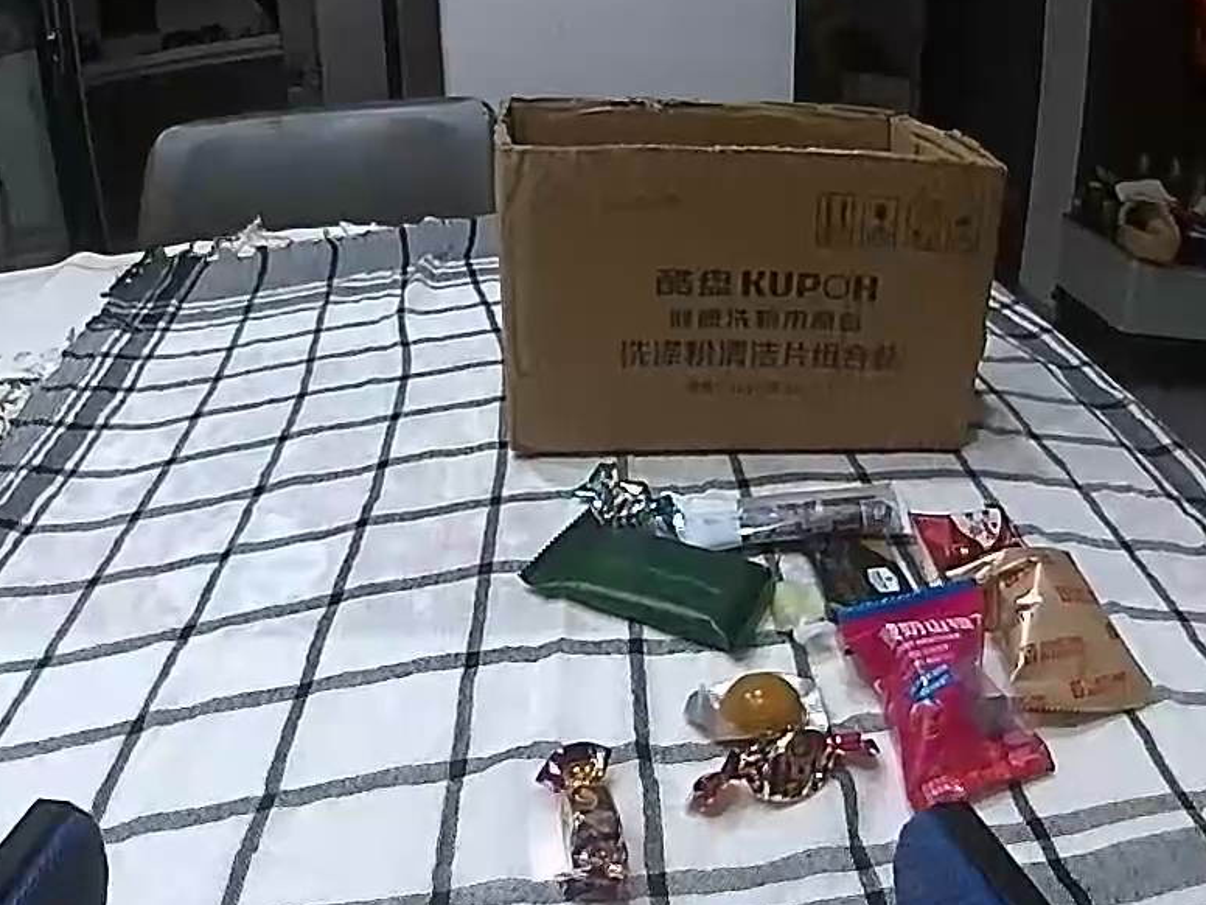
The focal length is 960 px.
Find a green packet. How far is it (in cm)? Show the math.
Position in the image: (628, 571)
Edges: (548, 544), (762, 613)
Apparent size = √((762 − 548)² + (613 − 544)²) = 225 px
Actual size ≈ 9.1 cm
Depth = focal length × actual size / apparent size = 960 × 9.1 / 225 = 38.8 cm
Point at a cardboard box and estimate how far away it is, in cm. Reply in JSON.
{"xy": [714, 277], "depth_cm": 40.6}
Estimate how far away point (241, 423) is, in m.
0.520
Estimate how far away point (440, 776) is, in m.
0.298
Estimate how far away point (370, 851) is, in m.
0.274
